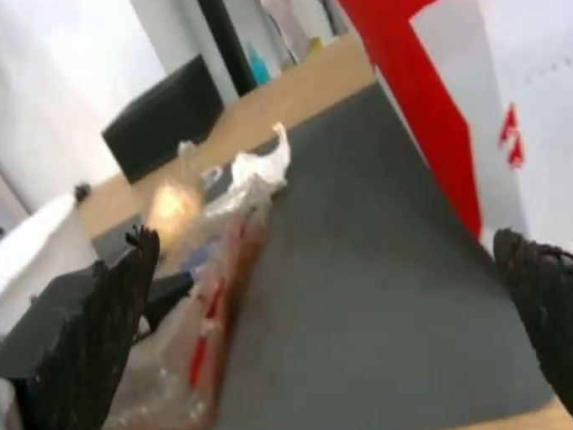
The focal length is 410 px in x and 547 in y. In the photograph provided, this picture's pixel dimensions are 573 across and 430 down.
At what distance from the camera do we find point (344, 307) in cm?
29.0

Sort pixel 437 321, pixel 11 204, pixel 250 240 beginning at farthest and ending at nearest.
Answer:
1. pixel 11 204
2. pixel 250 240
3. pixel 437 321

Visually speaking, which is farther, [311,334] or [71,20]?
[71,20]

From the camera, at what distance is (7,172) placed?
3.534 ft

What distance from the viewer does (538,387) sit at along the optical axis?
0.618ft

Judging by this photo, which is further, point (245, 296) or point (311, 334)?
point (245, 296)

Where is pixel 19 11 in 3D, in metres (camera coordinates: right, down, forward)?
(-0.559, -0.319, 0.882)

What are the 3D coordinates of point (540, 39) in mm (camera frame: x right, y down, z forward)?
(103, -53, 166)

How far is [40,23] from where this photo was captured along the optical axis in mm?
886

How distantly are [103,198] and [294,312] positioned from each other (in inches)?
28.84

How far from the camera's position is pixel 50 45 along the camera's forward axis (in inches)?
35.53

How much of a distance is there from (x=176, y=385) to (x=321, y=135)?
0.301 meters

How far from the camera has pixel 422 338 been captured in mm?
239

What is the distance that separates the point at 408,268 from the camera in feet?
0.923

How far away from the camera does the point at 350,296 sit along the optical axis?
29.3 cm

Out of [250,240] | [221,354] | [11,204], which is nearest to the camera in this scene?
[221,354]

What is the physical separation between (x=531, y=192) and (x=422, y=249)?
10.2cm

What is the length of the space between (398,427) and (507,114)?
0.419 ft

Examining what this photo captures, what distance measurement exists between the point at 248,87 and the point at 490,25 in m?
0.881

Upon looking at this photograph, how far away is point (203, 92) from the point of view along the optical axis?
2.683ft

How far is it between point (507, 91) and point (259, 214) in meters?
0.268

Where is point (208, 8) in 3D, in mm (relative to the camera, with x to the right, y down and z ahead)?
(-177, -349, 951)

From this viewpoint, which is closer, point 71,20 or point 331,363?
point 331,363
